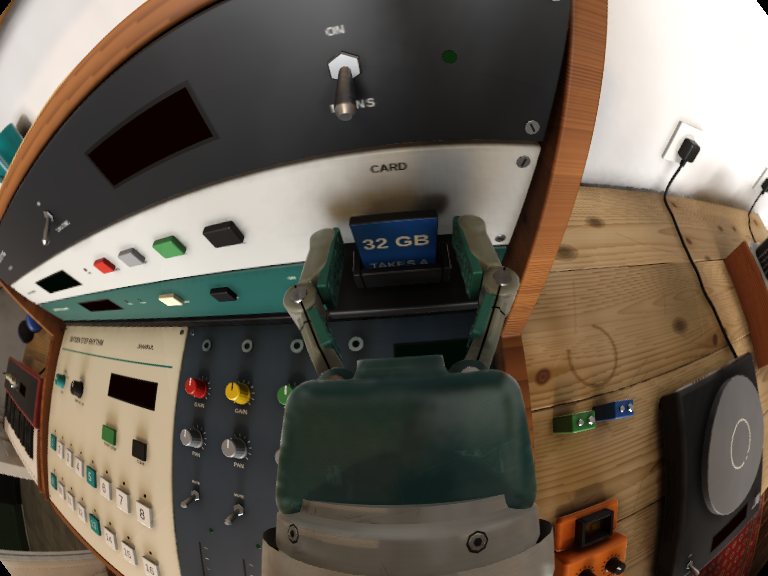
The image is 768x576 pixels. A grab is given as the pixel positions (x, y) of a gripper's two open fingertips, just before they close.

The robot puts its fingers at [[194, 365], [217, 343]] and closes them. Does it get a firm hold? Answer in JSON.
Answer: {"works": false, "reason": "misses"}

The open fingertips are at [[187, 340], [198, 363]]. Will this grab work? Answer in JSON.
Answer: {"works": false, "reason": "misses"}

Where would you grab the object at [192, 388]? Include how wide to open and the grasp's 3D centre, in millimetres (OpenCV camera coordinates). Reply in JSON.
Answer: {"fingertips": [[196, 406], [203, 369]], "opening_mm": 40, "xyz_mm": [-185, 101, 231]}

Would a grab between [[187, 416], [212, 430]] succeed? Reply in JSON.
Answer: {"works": false, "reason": "slips"}

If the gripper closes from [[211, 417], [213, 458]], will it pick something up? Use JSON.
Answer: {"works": false, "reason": "misses"}

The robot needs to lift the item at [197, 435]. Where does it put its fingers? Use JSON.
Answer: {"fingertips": [[195, 417], [196, 457]]}

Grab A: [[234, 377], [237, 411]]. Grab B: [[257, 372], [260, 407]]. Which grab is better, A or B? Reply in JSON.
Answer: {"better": "A", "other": "misses"}

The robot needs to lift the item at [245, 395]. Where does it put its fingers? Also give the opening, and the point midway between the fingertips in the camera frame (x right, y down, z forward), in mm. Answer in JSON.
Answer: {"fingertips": [[237, 412], [246, 373]], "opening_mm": 38, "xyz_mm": [-131, 96, 226]}

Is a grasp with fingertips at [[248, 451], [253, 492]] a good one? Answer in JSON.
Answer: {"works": false, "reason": "finger_hits_object"}

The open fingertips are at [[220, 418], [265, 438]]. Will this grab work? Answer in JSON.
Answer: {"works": false, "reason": "misses"}

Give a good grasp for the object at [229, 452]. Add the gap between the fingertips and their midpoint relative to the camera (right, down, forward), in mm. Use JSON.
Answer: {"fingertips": [[236, 427], [240, 468]], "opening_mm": 38, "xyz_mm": [-130, 142, 201]}

